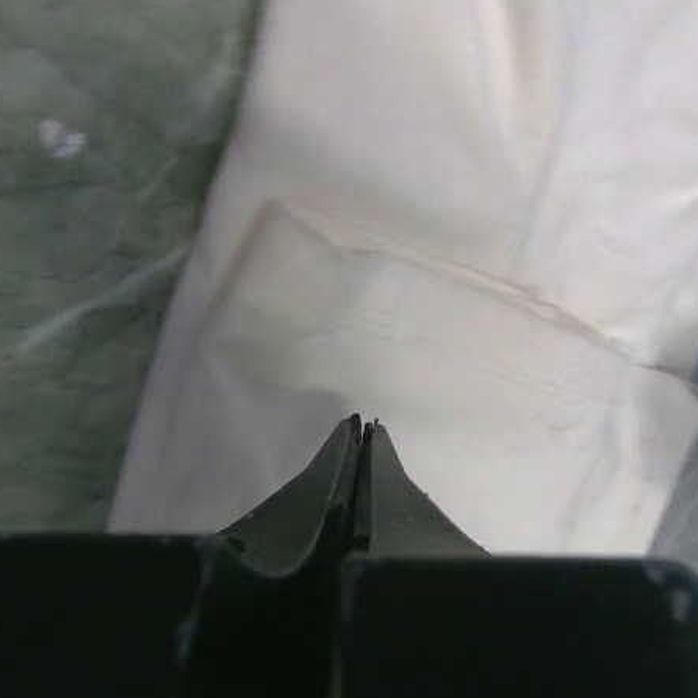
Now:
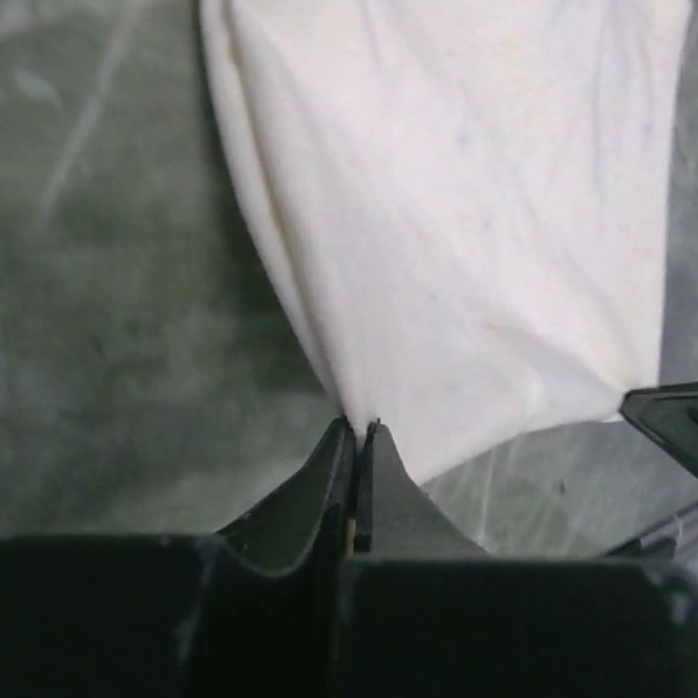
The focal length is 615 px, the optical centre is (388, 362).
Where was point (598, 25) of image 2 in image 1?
hidden
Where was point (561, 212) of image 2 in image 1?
out of view
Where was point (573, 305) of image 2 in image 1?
out of view
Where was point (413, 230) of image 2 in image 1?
out of view
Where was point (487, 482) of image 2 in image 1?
out of view
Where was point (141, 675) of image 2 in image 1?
on the gripper
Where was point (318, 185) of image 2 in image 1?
out of view
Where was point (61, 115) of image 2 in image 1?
out of view
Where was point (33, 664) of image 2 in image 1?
on the gripper
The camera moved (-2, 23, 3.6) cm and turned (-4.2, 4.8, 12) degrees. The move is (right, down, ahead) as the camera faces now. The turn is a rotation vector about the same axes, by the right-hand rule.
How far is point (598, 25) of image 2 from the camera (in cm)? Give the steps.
Match in image 1: hidden, so can't triangulate
Depth ≈ 27.1 cm
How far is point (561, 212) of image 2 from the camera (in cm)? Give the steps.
Match in image 1: out of view, so can't triangulate
Depth ≈ 27.9 cm
